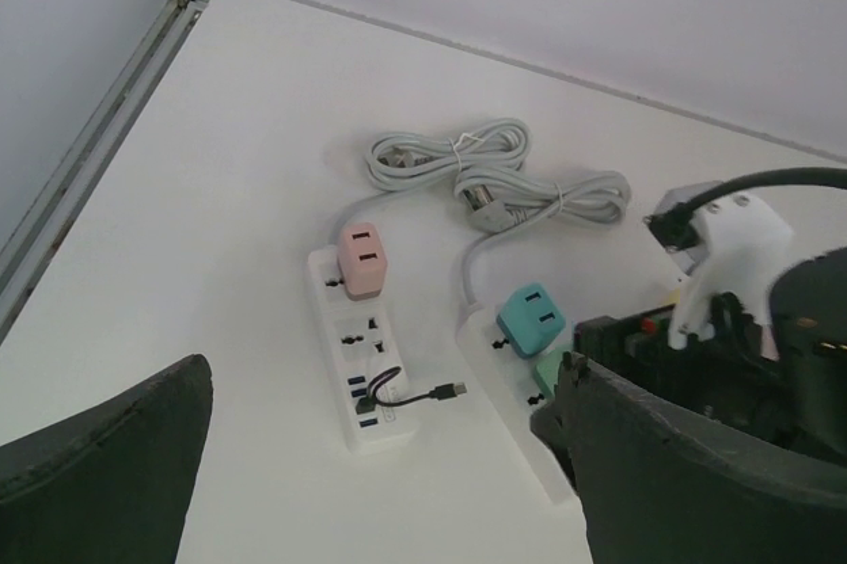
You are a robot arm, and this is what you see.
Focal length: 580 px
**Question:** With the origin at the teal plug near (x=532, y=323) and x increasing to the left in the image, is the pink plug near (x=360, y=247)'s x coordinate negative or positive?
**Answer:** positive

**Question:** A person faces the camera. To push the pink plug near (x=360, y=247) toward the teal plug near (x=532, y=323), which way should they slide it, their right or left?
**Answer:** left

